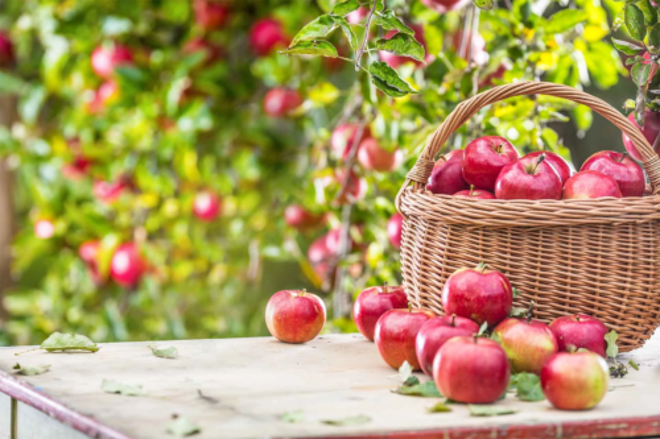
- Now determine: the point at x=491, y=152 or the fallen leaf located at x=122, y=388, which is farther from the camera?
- the point at x=491, y=152
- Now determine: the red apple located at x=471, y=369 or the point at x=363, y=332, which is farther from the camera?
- the point at x=363, y=332
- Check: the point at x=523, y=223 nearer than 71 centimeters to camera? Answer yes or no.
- no
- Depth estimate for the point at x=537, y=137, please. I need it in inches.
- 71.5 inches
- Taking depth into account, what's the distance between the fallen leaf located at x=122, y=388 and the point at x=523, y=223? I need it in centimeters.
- 48.0 centimeters
